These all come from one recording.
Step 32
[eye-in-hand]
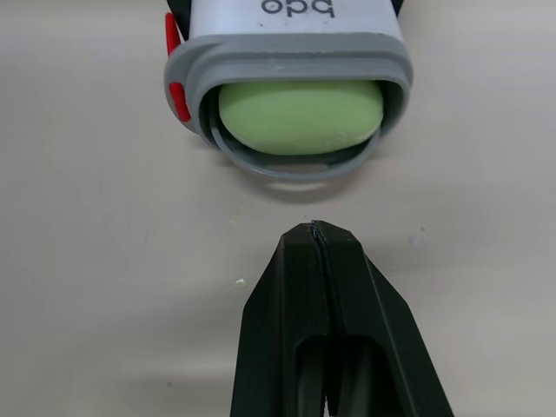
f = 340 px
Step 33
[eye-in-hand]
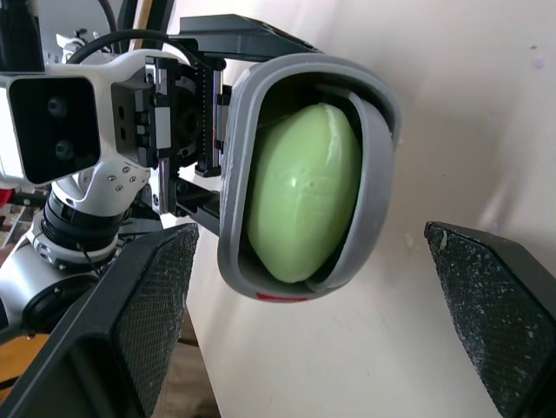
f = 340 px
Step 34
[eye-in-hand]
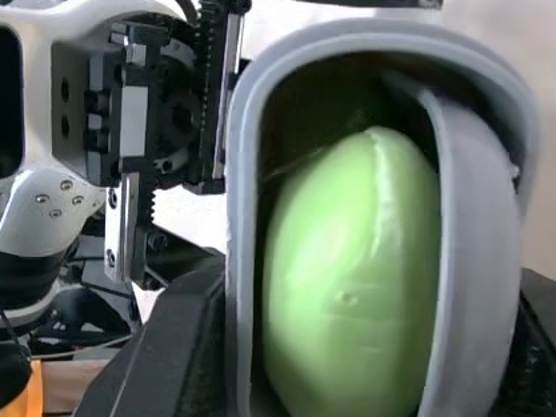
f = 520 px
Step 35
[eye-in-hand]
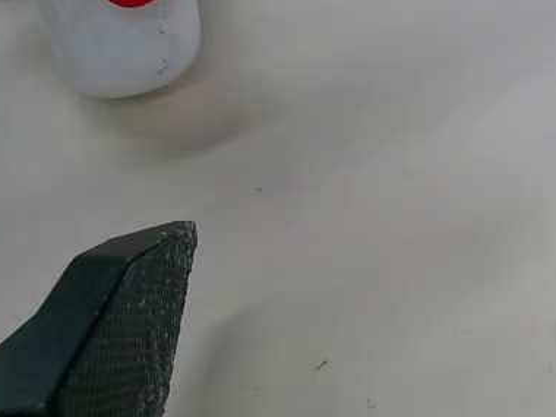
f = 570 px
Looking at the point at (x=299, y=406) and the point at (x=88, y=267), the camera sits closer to the point at (x=88, y=267).
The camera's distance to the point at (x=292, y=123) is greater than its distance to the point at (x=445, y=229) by 36 mm.
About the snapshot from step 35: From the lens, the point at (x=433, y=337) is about 120 mm away.
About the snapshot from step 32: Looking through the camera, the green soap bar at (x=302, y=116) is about 98 mm away.
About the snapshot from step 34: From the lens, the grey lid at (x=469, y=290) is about 58 mm away.
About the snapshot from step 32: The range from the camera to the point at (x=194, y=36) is 95 mm.
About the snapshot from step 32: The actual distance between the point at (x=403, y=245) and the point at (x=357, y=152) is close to 37 mm.
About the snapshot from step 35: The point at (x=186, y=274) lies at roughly 100 mm from the camera.
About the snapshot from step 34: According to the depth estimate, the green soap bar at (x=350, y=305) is 60 mm from the camera.
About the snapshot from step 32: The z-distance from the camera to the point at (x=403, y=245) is 120 mm.
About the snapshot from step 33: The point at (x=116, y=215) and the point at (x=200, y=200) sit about 156 mm from each other.
